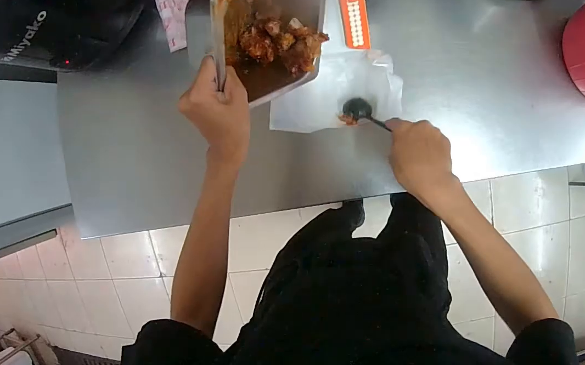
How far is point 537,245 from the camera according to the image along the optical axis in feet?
3.83

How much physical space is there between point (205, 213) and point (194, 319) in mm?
132

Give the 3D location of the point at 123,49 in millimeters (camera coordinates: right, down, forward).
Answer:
(-349, -269, 591)

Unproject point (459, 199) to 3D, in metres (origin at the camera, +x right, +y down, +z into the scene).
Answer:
(0.174, 0.017, 0.325)

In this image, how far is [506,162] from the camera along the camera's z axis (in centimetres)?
49.3

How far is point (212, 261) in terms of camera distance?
0.38 m

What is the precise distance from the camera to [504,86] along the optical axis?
48.2 cm

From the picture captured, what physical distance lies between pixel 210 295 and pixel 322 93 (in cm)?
34.1

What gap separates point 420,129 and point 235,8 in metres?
0.29

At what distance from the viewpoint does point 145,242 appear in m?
1.57

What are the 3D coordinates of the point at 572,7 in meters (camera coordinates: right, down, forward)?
(0.506, -0.342, 0.405)

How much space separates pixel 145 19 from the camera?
0.56m

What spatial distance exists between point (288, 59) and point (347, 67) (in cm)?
13.4

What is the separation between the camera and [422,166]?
0.34 metres

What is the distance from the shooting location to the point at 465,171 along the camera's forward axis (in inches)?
20.55

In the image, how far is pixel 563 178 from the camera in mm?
1092
